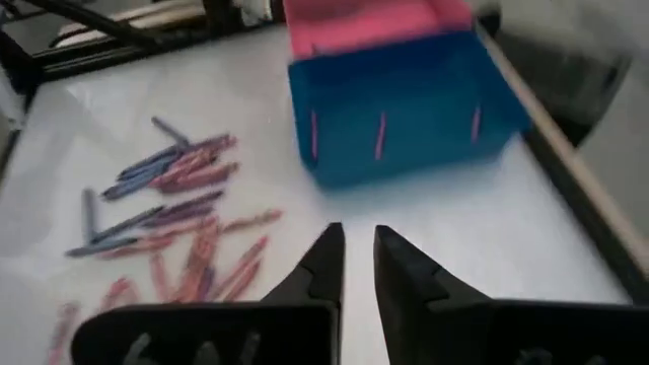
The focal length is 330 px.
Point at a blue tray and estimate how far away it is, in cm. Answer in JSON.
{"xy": [422, 80], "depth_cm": 48.9}
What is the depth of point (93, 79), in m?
0.590
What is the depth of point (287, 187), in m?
0.422
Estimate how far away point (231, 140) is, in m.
0.475
